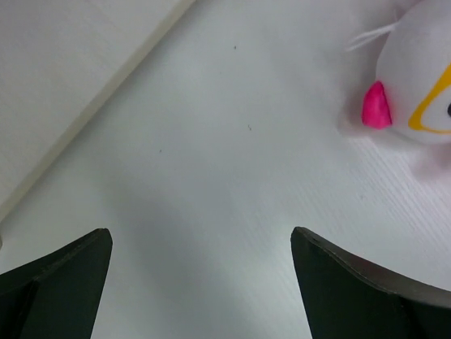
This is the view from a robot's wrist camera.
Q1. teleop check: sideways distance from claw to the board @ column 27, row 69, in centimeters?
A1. left by 13.9

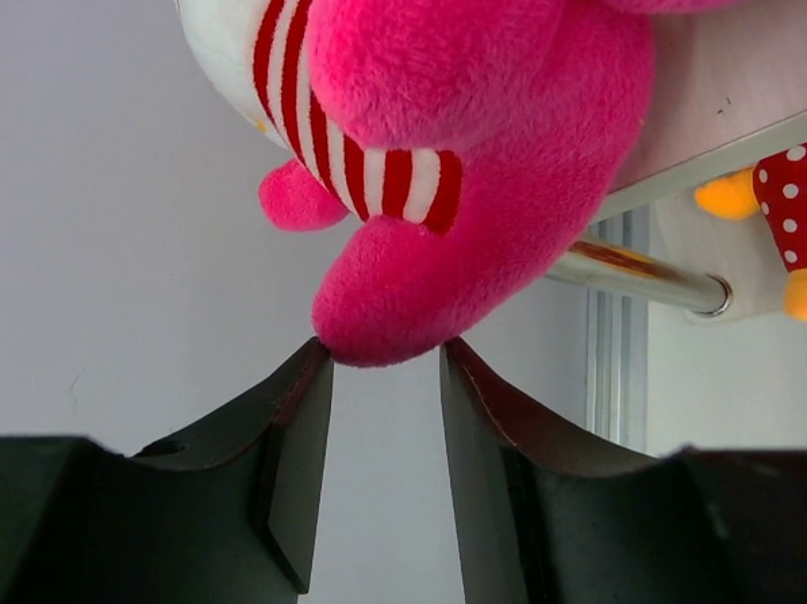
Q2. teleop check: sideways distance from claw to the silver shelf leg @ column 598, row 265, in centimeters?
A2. right by 10.0

